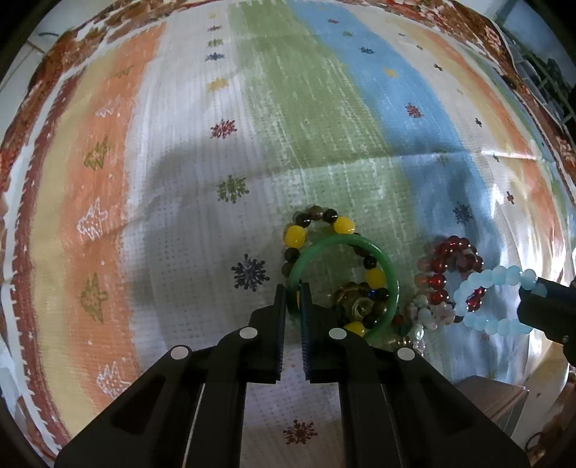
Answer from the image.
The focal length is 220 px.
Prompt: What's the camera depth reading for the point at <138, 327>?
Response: 12 cm

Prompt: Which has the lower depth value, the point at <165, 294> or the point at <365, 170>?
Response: the point at <165, 294>

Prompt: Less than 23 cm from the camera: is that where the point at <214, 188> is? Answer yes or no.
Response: yes

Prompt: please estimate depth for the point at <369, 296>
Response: 13 cm

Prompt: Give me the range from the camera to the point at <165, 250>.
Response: 13 cm

